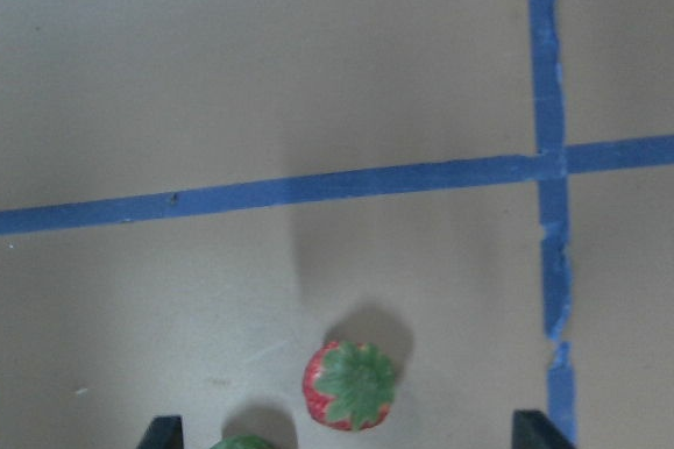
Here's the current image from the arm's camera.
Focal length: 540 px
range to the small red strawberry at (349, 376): 7.1 in
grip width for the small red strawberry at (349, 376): 1.2 in
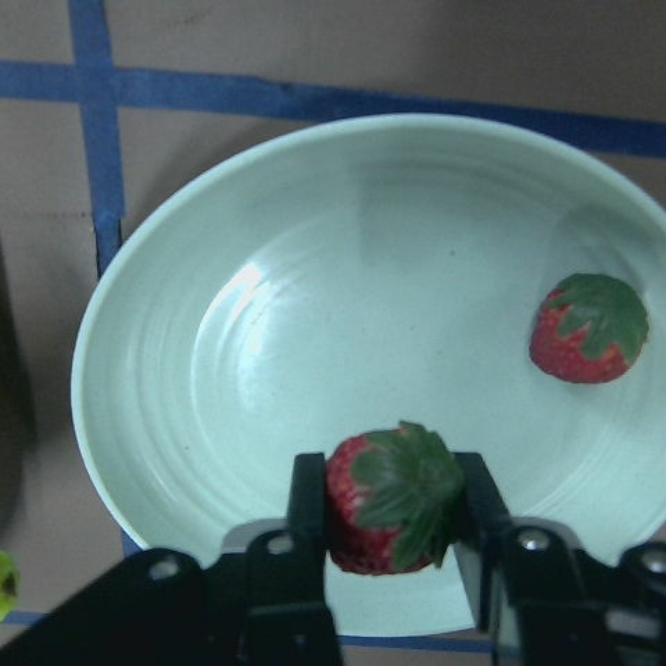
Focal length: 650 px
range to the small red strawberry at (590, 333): 7.0 in
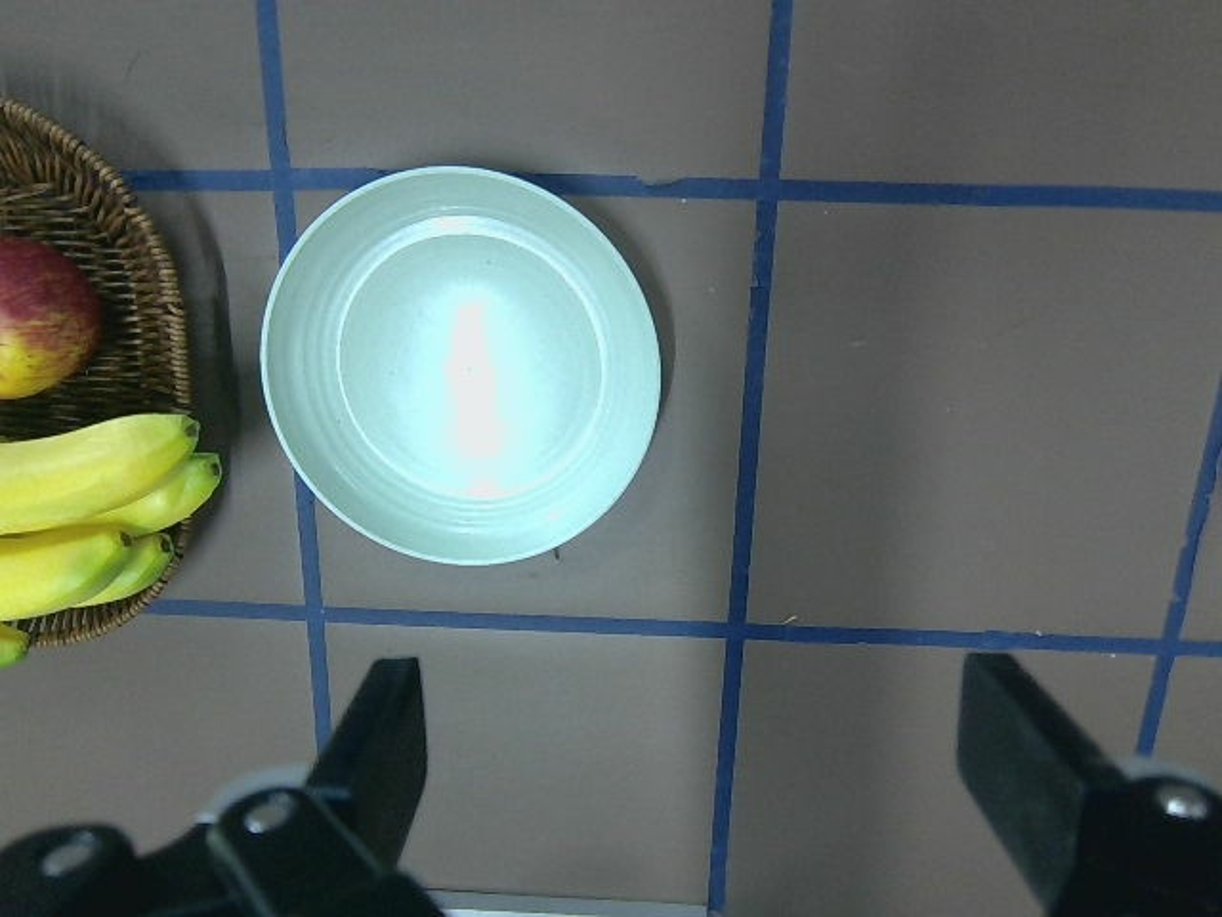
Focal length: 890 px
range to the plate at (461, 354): 17.9 in
